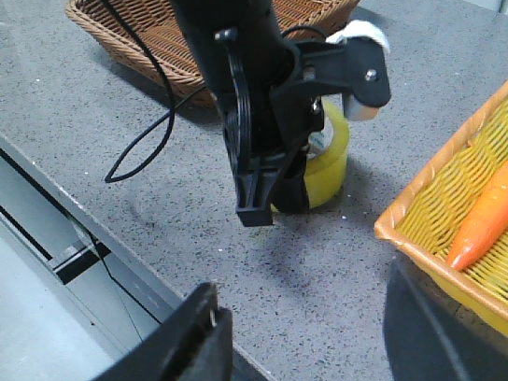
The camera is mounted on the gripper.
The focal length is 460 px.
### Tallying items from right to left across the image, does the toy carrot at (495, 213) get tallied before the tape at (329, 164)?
yes

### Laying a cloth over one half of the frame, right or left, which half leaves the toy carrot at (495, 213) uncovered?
left

